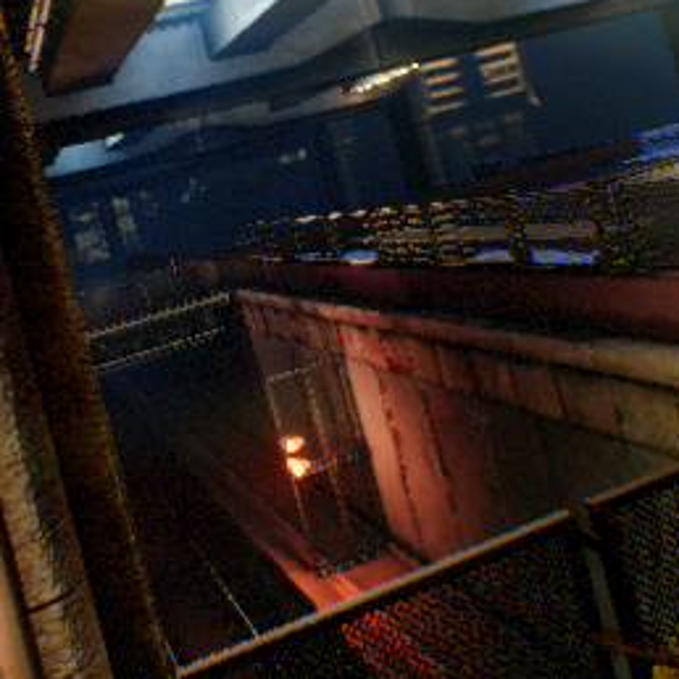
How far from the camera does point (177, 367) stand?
146 feet

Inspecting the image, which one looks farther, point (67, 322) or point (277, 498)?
point (277, 498)

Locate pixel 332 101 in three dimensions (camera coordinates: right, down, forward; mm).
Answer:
(-480, -16154, 55353)

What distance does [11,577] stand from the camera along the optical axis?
14.4ft

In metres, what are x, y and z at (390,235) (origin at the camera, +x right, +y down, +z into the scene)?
(1.91, -4.30, 33.84)

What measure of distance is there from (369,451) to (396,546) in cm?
229

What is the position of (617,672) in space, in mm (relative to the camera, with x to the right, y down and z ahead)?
(4204, 5025, 15399)

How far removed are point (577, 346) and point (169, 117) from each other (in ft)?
60.3

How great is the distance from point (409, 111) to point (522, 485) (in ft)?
151

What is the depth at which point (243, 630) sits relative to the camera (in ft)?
75.0

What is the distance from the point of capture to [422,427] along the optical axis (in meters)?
19.1

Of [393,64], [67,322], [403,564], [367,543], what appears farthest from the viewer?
[393,64]

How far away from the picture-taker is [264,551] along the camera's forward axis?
80.3 ft

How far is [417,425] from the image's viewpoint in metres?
19.3

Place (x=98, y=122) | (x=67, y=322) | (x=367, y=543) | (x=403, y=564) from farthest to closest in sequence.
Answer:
(x=98, y=122) > (x=367, y=543) > (x=403, y=564) > (x=67, y=322)

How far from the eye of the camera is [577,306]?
518 inches

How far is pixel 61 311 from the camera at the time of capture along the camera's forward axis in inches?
213

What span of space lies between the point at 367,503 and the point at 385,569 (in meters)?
2.38

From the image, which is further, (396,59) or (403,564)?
(396,59)

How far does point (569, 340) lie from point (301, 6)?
12909 millimetres

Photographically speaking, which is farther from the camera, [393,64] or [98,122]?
[393,64]

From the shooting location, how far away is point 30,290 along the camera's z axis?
5315mm

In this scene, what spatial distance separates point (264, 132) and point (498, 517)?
1667 inches
